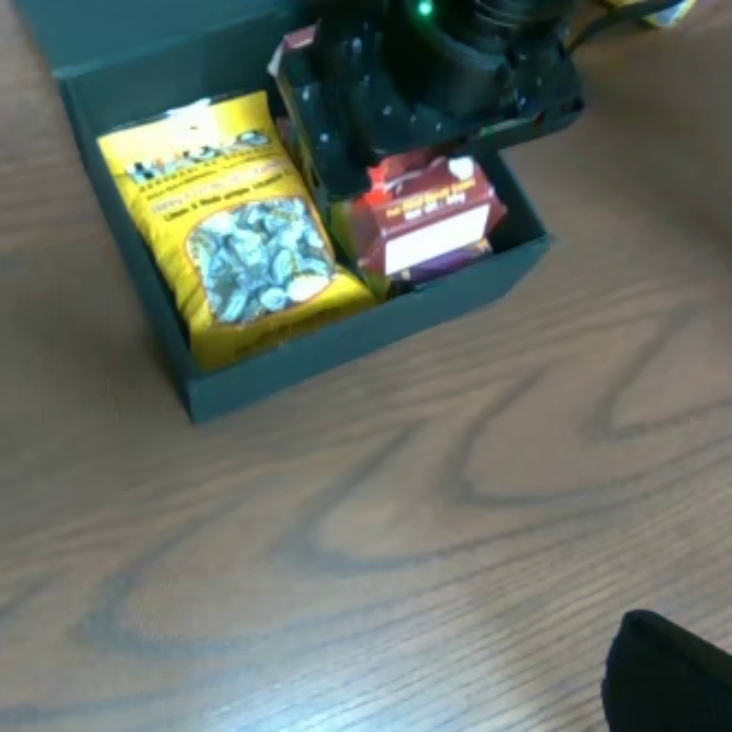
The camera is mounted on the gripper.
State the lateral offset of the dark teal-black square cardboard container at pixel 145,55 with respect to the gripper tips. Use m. From here, 0.070 metres to the left.
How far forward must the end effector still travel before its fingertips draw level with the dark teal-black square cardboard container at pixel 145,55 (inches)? 13.7 inches along the approach axis.
